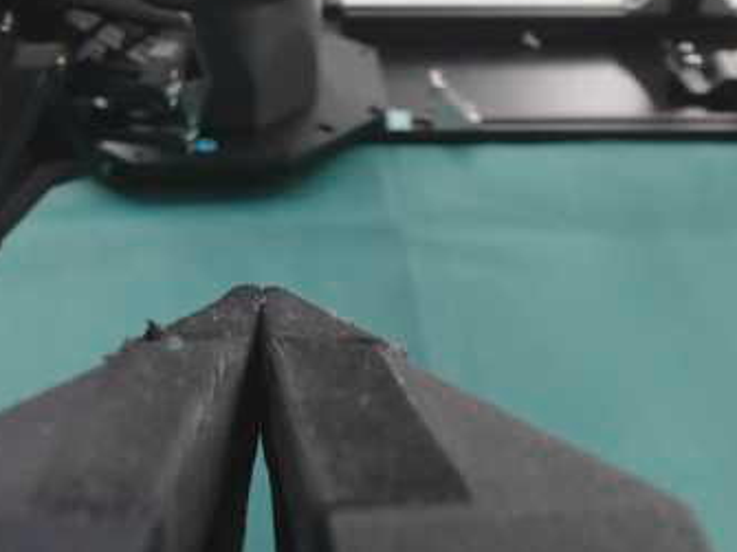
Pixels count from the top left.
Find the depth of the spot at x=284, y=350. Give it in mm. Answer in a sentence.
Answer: The depth of the spot at x=284, y=350 is 97 mm.
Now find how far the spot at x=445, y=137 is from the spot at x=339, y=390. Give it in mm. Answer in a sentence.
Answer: A straight line from the spot at x=339, y=390 to the spot at x=445, y=137 would be 648 mm long.
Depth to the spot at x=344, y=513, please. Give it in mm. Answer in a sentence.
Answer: From the lens, the spot at x=344, y=513 is about 61 mm away.
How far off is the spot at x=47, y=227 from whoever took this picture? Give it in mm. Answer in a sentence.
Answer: Judging by eye, the spot at x=47, y=227 is 635 mm from the camera.
